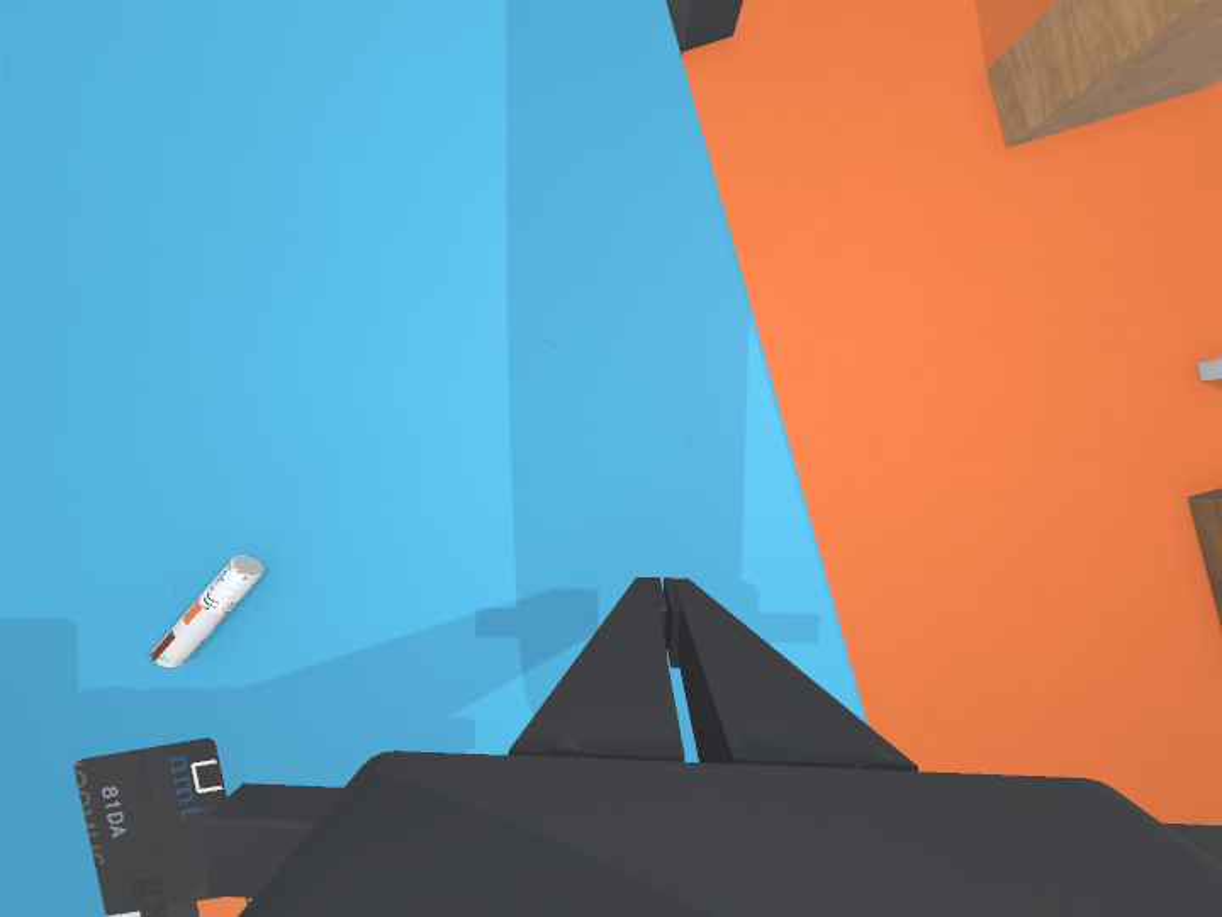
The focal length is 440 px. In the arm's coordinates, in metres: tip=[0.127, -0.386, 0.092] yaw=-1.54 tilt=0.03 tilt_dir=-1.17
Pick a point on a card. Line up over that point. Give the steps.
Card: at (153, 829)
Where the gripper would land: (655, 576)
Error right in the image: about -0.185 m
Error up in the image: about -0.097 m
Image right, in the arm's axes = (cos(yaw), sin(yaw)) = (cos(-1.54), sin(-1.54)) = (0.031, -1.000)
Image up, in the arm's axes = (-sin(yaw), cos(yaw)) = (1.000, 0.031)
Move = error right * image right + error up * image up = -0.185 * (0.031, -1.000) + (-0.097) * (1.000, 0.031) = (-0.103, 0.182) m
Goal = tip + move = (0.127, -0.386) + (-0.103, 0.182) = (0.024, -0.204) m
Distance to move = sqrt((-0.103)^2 + 0.182^2) = 0.209 m
Lined up already (within 0.02 m)? 0.209 >= 0.02, so no
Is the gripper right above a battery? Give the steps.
Battery: at (207, 612)
Where the gripper would land: (655, 576)
Error right in the image: about -0.154 m
Error up in the image: about -0.011 m
Image right, in the arm's axes = (cos(yaw), sin(yaw)) = (cos(-1.54), sin(-1.54)) = (0.031, -1.000)
Image up, in the arm's axes = (-sin(yaw), cos(yaw)) = (1.000, 0.031)
Move = error right * image right + error up * image up = -0.154 * (0.031, -1.000) + (-0.011) * (1.000, 0.031) = (-0.016, 0.154) m
Goal = tip + move = (0.127, -0.386) + (-0.016, 0.154) = (0.111, -0.232) m
Distance to move = sqrt((-0.016)^2 + 0.154^2) = 0.155 m
Lined up (within 0.02 m)? 0.155 >= 0.02, so no
